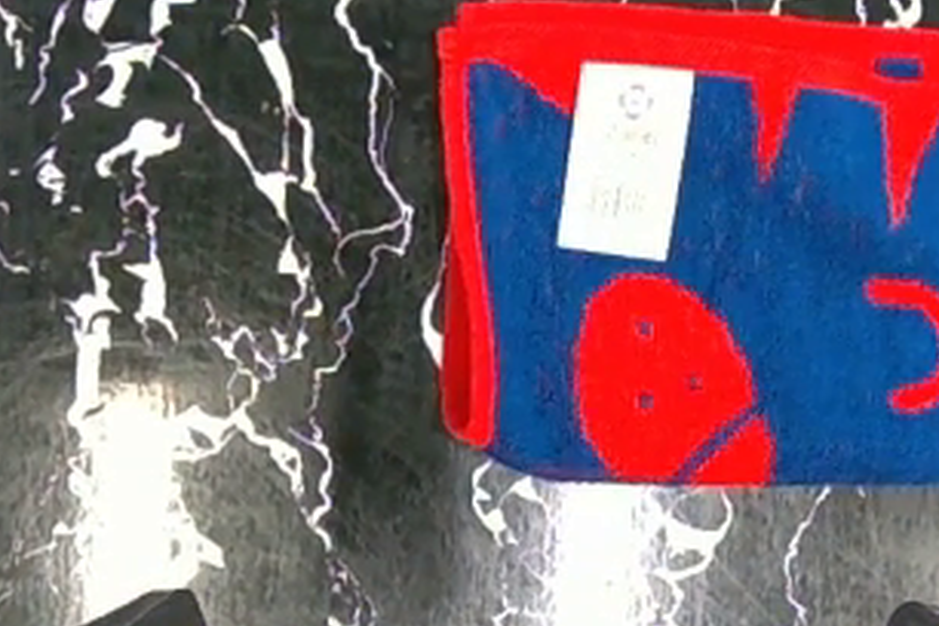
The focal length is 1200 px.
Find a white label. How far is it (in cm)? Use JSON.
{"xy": [633, 112], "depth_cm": 31.9}
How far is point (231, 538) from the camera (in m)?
0.32
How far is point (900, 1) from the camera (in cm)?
34.2
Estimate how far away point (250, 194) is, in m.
0.32
